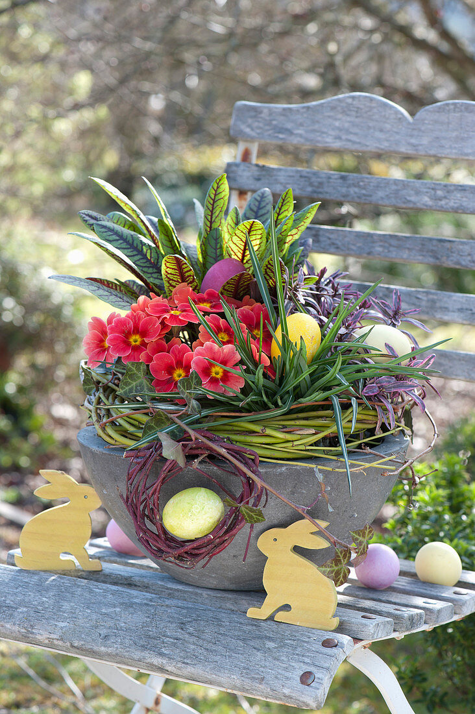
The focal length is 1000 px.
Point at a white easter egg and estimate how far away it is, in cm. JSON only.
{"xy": [383, 339], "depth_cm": 97.5}
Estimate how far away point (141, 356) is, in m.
0.924
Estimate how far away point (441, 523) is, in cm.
127.0
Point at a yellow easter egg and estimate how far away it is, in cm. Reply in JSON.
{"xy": [192, 513], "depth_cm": 85.5}
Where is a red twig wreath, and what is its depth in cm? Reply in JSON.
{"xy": [170, 468], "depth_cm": 87.6}
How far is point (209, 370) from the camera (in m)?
0.879
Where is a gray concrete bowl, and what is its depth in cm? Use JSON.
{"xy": [275, 509], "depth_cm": 89.1}
